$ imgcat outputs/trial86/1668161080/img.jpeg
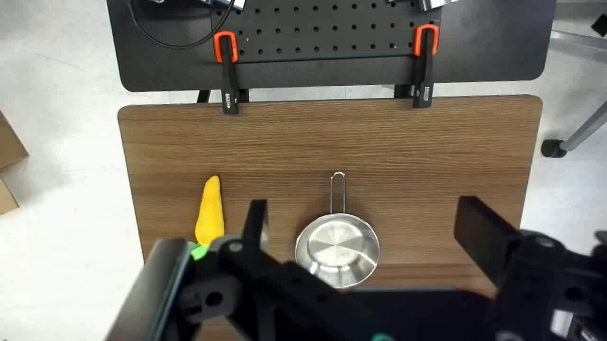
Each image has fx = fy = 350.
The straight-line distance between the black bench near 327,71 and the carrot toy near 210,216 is 27.3 cm.
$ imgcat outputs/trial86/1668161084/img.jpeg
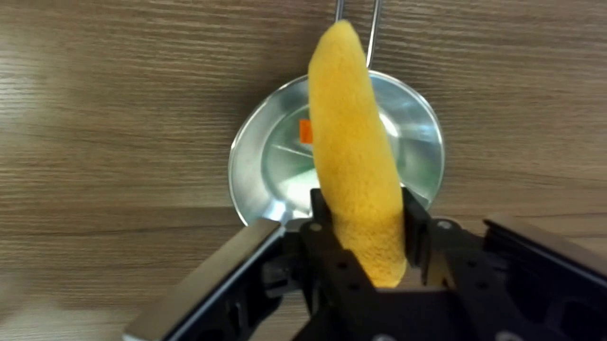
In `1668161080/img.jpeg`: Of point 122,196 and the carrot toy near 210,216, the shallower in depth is the carrot toy near 210,216.
